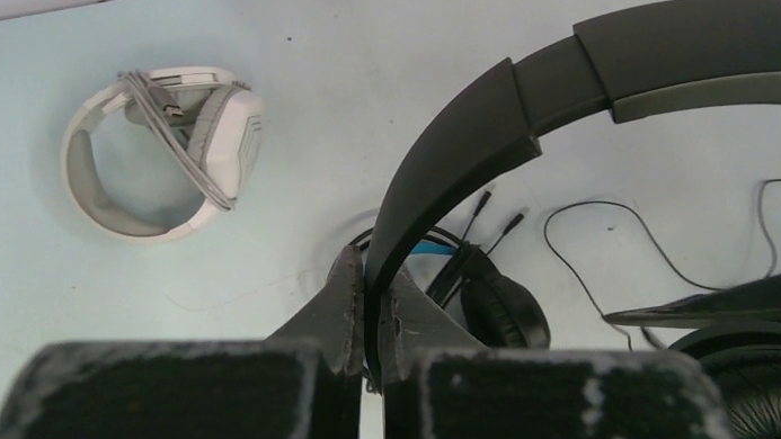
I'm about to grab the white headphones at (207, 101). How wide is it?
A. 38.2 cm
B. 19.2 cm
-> B
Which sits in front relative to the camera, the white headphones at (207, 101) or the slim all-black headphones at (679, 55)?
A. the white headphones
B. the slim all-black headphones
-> B
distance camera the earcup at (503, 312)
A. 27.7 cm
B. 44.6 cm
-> B
